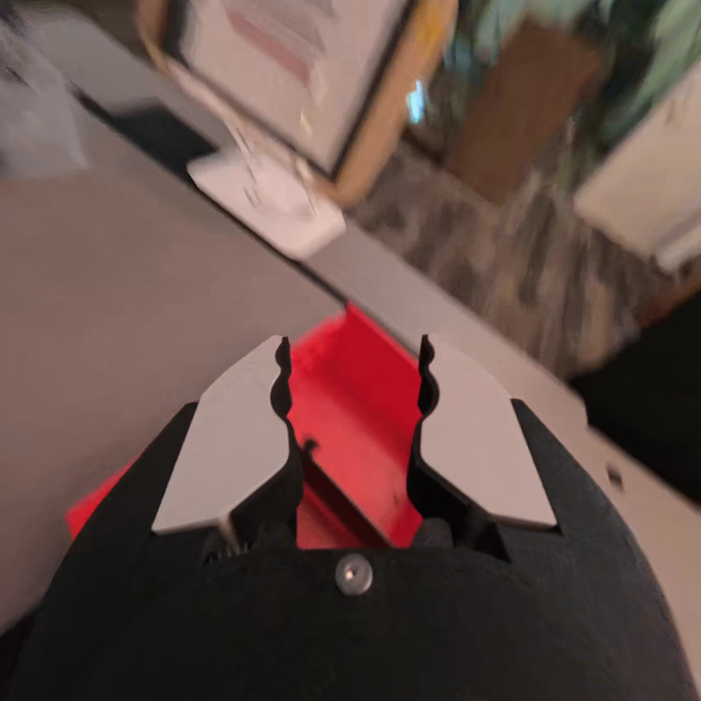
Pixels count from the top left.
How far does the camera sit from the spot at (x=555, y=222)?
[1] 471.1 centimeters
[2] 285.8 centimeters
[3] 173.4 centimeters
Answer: [2]
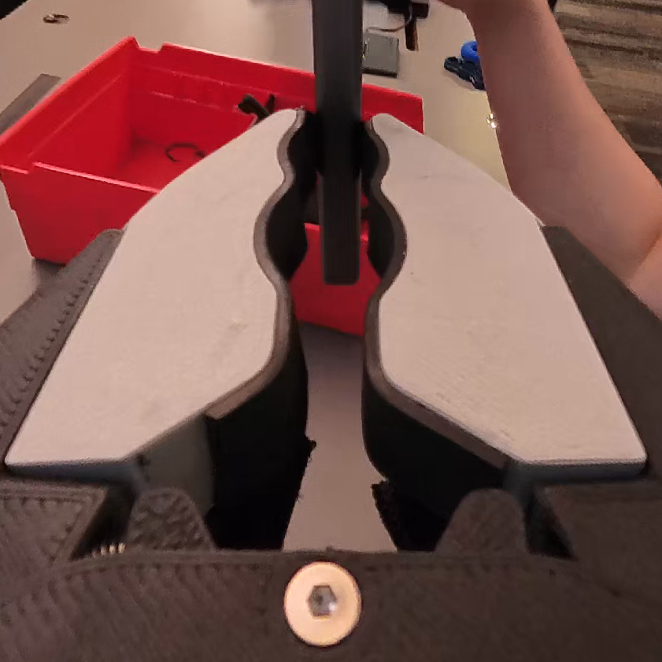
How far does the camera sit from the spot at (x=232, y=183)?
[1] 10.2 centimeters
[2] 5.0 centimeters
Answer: [1]
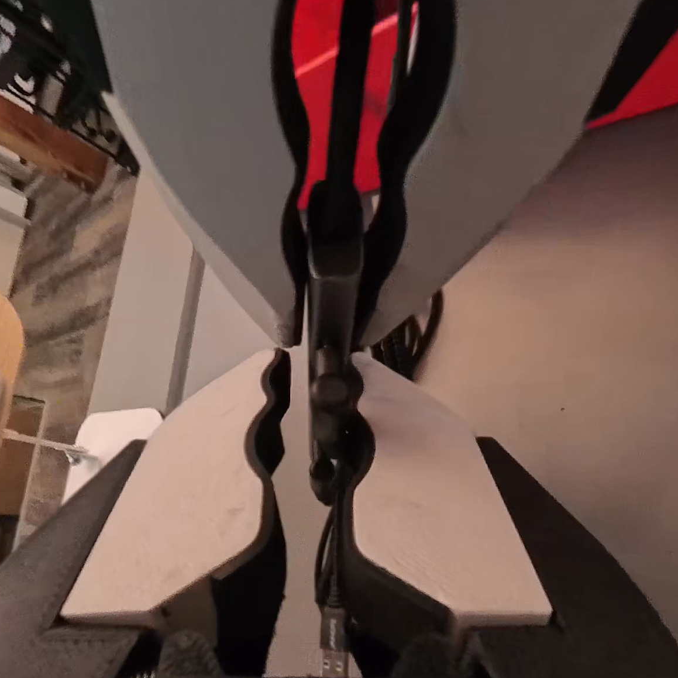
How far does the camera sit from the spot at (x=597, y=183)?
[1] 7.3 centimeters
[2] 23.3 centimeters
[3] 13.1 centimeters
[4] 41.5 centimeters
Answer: [2]
